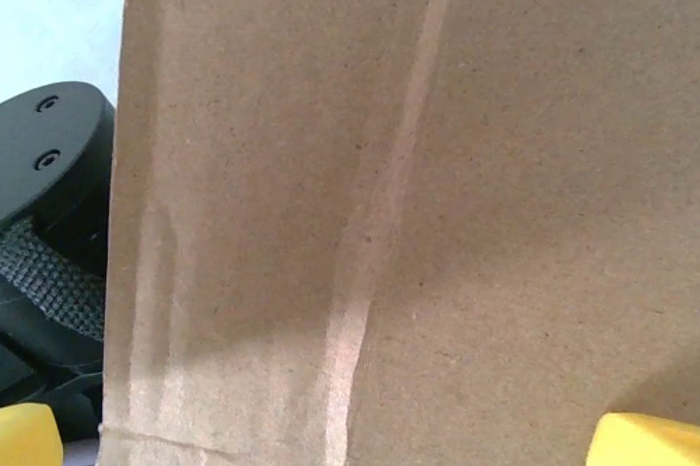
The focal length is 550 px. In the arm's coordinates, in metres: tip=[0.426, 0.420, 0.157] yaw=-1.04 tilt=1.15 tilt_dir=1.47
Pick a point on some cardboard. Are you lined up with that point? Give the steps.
Cardboard: at (445, 154)
Going straight down, the gripper lands at: (409, 423)
Offset right in the image ≈ 0.020 m
Offset up in the image ≈ 0.045 m
Image right, in the arm's axes = (cos(yaw), sin(yaw)) = (cos(-1.04), sin(-1.04)) = (0.506, -0.862)
Image up, in the arm's axes = (-sin(yaw), cos(yaw)) = (0.862, 0.506)
Move = offset right * image right + offset up * image up = 0.020 * (0.506, -0.862) + 0.045 * (0.862, 0.506) = (0.049, 0.006) m
Target = tip + move = (0.426, 0.420) + (0.049, 0.006) = (0.475, 0.426) m
Distance to move = sqrt(0.049^2 + 0.006^2) = 0.049 m
Lined up (within 0.02 m)? 0.049 >= 0.02, so no
